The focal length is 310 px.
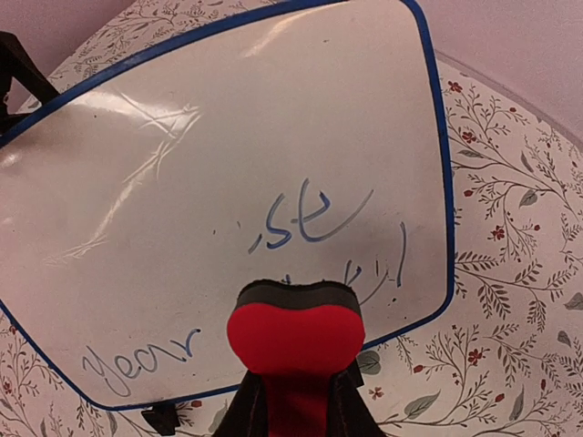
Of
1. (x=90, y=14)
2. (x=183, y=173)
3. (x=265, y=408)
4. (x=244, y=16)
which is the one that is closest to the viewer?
(x=265, y=408)

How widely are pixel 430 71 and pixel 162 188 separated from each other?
5.45 inches

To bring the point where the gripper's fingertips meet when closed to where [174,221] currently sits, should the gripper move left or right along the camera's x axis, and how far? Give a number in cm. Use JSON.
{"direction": "left", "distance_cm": 5.7}

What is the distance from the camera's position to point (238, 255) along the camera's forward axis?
153 mm

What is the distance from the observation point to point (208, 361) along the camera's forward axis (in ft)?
0.59

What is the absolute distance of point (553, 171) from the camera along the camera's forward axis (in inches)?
10.27

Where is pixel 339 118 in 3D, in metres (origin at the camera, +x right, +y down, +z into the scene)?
(0.021, -0.044, 0.134)

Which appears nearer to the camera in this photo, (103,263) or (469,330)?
(103,263)

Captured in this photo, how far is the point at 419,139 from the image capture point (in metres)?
0.14

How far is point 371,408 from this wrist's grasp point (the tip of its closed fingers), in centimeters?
15.4

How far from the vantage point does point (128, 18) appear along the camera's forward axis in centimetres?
44.0

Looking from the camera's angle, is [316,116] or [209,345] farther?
[209,345]

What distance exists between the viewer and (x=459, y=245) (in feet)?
0.80

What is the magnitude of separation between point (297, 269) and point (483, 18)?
36.4 cm

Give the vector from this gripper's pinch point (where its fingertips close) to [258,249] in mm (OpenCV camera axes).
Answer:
(-19, -36, 60)

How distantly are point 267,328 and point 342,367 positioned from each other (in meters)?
0.03

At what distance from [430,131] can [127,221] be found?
0.16m

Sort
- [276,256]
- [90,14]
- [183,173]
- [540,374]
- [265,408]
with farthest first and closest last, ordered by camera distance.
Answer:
[90,14] > [540,374] > [276,256] > [183,173] > [265,408]

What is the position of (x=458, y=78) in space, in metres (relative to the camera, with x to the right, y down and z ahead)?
(0.202, -0.169, 0.317)

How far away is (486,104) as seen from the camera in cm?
29.9

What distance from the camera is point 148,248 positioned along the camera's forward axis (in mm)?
143

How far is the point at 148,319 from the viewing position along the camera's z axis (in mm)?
160

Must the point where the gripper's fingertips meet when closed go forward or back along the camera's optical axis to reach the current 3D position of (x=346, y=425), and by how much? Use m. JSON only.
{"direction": "back", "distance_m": 0.033}

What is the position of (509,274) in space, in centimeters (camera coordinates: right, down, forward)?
(19.3, 5.1, 22.8)

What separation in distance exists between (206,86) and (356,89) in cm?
6.5

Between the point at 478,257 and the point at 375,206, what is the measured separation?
5.93 inches

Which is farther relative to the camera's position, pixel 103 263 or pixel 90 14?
pixel 90 14
